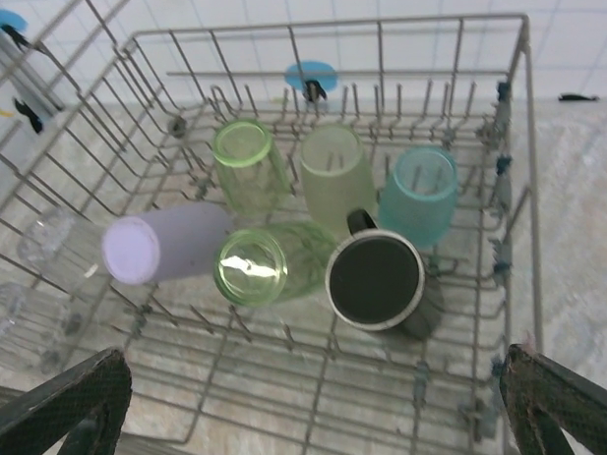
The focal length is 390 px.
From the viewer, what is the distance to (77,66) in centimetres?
71.2

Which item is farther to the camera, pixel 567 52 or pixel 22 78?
pixel 22 78

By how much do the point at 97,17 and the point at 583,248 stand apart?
29.41 inches

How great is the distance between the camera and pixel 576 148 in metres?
0.479

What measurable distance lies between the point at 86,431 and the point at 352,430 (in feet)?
1.067

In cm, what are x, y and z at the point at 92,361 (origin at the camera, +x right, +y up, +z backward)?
(-4.6, -2.9, -8.3)

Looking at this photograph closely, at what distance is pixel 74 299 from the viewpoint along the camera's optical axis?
1.336 feet

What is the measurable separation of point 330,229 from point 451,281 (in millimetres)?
145

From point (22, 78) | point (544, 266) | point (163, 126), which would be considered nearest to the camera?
point (544, 266)

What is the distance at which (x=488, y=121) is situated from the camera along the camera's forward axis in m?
0.516

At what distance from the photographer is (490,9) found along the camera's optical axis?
0.475 meters

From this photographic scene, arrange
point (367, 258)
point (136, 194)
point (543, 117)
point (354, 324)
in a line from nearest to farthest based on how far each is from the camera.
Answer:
point (354, 324), point (367, 258), point (543, 117), point (136, 194)

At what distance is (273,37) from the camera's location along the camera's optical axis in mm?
577

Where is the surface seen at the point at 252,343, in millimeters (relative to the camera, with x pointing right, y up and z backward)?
(-56, -128, -424)

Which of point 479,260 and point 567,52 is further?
point 567,52

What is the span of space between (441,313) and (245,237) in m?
0.220

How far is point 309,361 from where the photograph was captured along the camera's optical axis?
40.1 cm

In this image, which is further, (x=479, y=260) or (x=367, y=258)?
(x=479, y=260)

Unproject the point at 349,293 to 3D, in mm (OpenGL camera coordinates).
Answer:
(36, -52, -302)

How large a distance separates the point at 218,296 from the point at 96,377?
391mm

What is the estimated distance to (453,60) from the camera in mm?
540

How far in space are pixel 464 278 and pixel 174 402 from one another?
337 mm

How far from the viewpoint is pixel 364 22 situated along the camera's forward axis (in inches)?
20.36
